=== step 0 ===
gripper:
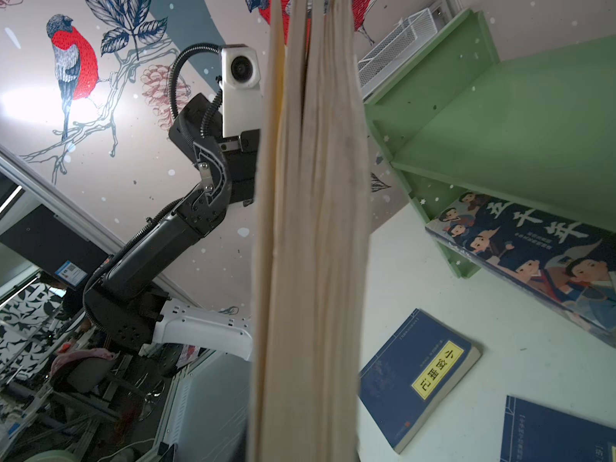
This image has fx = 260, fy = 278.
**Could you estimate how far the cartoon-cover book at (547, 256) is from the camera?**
About 29.5 cm

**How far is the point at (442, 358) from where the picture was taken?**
About 42.6 cm

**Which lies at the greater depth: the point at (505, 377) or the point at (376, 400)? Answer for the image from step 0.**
The point at (376, 400)

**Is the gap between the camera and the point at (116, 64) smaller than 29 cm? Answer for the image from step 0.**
No

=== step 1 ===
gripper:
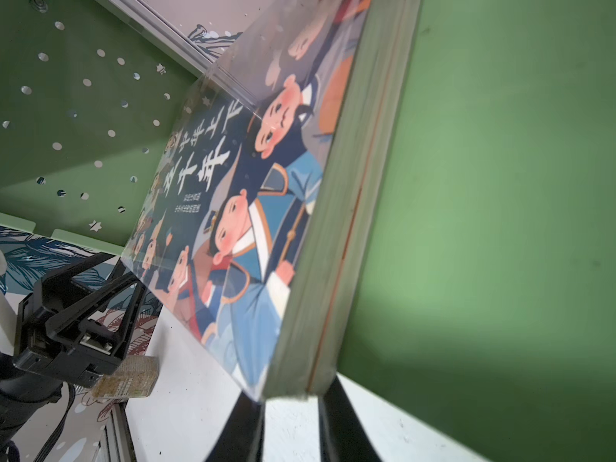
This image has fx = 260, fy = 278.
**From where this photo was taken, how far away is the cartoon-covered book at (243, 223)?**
About 9.5 cm

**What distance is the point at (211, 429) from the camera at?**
About 30.4 cm

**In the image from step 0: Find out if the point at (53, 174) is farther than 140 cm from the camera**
No

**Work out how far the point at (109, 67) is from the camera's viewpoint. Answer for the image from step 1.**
About 22.3 cm

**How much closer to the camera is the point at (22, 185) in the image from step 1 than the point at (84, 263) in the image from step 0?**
57.2 cm

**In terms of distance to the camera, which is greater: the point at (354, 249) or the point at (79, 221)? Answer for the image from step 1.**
The point at (79, 221)

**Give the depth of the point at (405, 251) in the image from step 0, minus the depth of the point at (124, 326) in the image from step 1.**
41.8 cm

